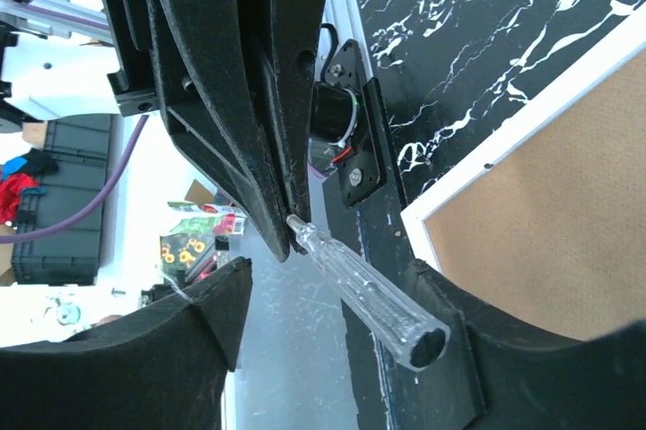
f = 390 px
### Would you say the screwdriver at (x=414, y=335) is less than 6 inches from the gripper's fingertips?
Yes.

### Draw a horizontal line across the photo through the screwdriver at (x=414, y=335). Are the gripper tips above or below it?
Above.

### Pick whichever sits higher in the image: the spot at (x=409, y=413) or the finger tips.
The finger tips.

